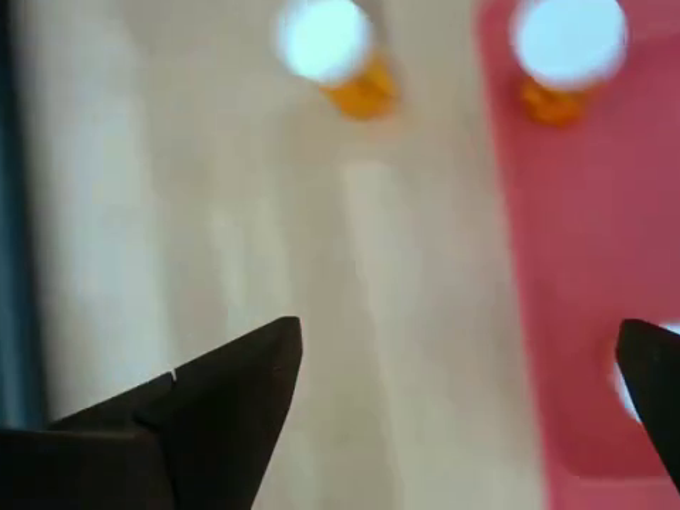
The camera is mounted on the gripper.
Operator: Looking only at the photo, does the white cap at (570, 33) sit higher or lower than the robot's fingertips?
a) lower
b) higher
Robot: b
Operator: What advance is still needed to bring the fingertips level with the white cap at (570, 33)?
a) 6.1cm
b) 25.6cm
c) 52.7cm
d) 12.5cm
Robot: d
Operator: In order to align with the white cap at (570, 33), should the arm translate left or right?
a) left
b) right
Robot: b
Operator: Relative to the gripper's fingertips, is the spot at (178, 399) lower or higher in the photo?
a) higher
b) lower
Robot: b
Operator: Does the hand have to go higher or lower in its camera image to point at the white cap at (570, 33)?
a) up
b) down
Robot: a
